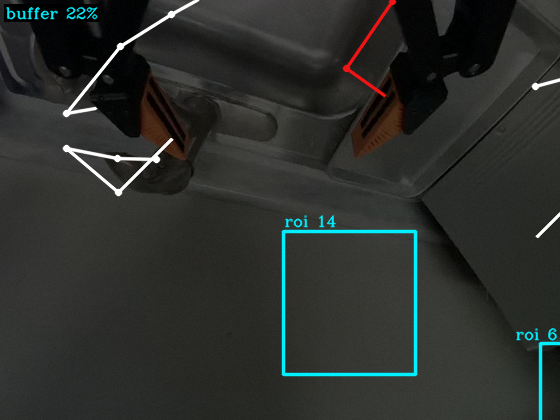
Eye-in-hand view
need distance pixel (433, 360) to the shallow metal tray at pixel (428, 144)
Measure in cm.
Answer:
36.3 cm
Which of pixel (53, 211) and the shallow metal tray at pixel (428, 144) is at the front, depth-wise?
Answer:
pixel (53, 211)
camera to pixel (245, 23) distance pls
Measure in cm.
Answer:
42.4 cm
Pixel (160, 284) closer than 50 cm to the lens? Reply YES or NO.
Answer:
YES
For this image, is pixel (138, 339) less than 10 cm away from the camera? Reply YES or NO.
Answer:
NO
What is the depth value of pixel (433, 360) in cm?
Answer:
28.0 cm
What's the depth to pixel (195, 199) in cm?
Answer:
35.5 cm
